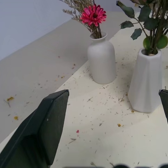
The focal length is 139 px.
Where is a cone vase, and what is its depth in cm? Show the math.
Position in the image: (146, 80)
Opposite edges: (131, 79), (162, 82)
Apparent size = √((162 − 131)² + (82 − 79)²) = 31 px
Physical size ≈ 6.0 cm
Distance from the camera = focal length × physical size ÷ apparent size = 139 × 6.0 ÷ 31 = 26.9 cm
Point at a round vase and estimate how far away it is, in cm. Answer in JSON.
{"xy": [101, 58], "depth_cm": 34.9}
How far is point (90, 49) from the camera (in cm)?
34.7
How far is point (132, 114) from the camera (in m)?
0.321
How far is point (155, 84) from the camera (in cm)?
26.4
